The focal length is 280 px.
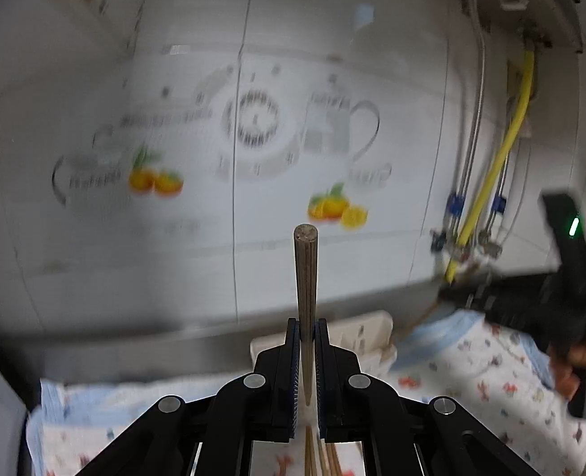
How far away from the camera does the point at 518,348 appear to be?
1.431 feet

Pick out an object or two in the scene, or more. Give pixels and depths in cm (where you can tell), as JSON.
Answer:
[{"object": "wooden chopstick", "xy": [306, 276]}, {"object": "cream slotted utensil holder", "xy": [372, 332], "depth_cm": 37.6}]

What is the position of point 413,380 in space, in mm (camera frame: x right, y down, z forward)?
(215, 254, 414)

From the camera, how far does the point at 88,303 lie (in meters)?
0.303

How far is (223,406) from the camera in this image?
65 mm

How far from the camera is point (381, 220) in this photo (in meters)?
0.425

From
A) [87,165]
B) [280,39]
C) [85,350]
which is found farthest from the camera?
[85,350]

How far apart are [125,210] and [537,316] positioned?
410mm

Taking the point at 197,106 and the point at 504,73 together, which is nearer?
the point at 197,106

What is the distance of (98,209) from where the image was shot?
26.9 centimetres

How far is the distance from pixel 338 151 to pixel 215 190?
0.166 m

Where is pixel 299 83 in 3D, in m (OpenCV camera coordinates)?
(0.006, -0.188, 0.297)

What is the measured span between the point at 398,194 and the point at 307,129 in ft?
0.613

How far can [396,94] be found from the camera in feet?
1.126

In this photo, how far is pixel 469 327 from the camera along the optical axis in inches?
20.62

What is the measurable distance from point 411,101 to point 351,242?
0.798 feet

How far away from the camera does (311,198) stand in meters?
0.366

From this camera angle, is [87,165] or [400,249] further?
[400,249]
